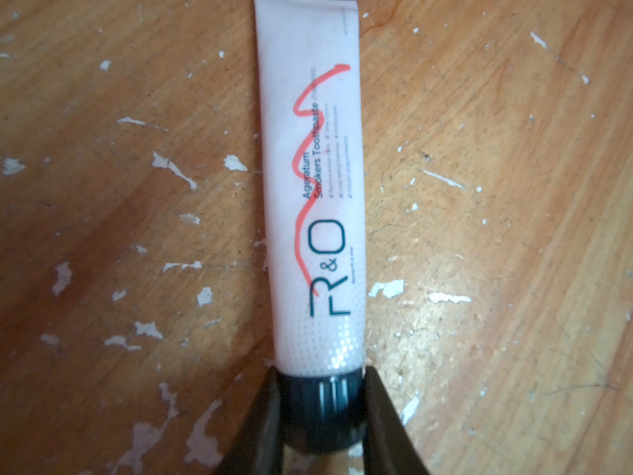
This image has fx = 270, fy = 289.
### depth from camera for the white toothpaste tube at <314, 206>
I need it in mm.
Roughly 89 mm.

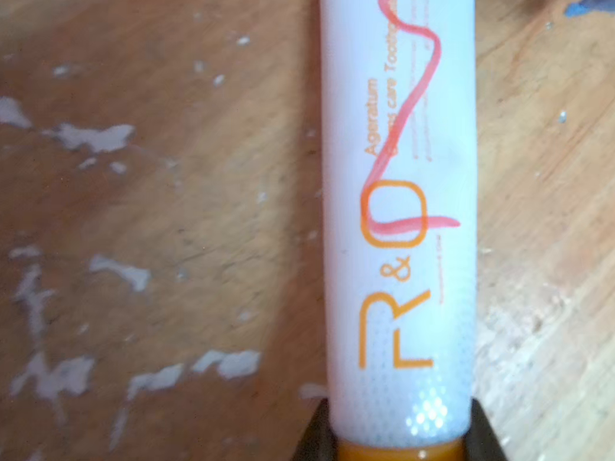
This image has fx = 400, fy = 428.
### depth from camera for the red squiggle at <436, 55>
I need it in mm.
Roughly 87 mm.

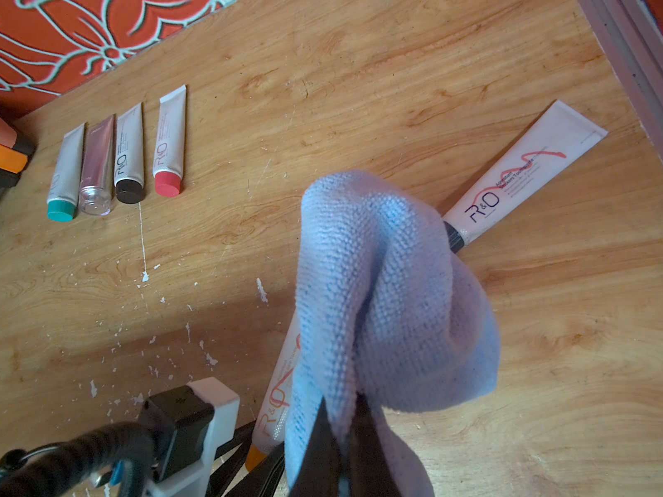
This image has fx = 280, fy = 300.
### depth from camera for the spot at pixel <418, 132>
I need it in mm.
Roughly 286 mm.

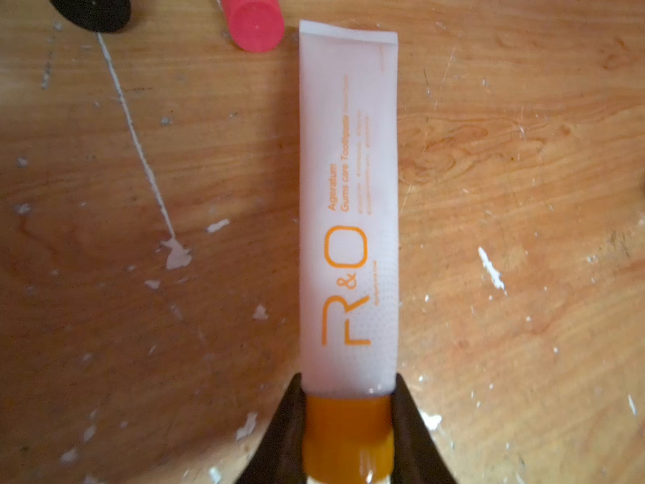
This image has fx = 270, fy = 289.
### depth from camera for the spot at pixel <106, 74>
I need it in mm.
Roughly 130 mm.

